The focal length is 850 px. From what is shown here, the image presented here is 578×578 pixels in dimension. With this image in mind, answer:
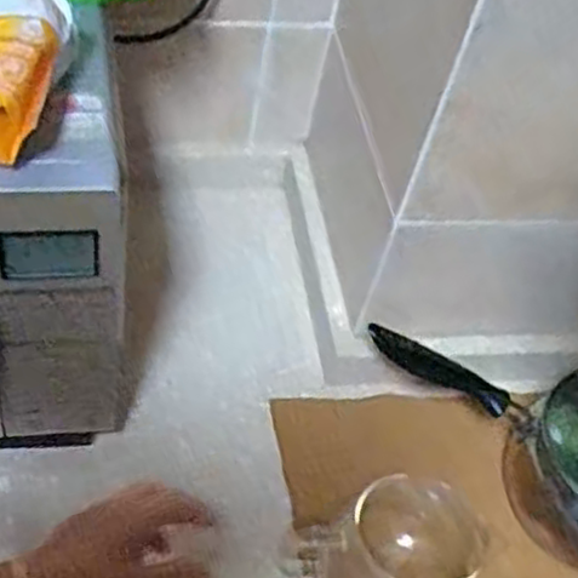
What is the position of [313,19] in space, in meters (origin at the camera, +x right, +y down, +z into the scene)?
(0.019, -0.255, 0.873)

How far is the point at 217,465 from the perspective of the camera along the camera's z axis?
2.380 ft

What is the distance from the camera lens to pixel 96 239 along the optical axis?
21.11 inches

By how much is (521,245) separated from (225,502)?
33.0cm

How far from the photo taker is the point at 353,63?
0.92 meters

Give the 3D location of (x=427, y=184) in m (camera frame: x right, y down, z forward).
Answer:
(0.102, -0.076, 0.685)

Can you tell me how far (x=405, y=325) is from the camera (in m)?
0.80

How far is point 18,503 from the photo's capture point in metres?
0.68

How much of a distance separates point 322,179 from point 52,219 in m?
0.49

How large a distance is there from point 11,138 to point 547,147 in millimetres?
405

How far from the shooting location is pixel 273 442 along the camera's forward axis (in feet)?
2.46

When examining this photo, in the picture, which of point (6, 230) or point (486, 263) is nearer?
point (6, 230)

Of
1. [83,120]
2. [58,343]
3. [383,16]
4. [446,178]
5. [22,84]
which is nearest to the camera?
[22,84]

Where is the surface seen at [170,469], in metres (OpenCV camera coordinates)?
(-0.101, 0.155, 0.712)

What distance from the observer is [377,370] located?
2.646ft

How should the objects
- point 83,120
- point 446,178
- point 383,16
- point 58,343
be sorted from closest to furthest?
point 83,120 → point 58,343 → point 446,178 → point 383,16

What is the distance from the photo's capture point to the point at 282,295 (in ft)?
2.91

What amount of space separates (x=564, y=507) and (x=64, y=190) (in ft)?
1.53

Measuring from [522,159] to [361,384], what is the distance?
247 mm

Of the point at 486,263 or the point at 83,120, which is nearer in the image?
the point at 83,120

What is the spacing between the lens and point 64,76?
546mm

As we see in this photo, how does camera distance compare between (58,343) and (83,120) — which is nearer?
(83,120)

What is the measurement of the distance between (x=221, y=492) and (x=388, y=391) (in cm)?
20.0
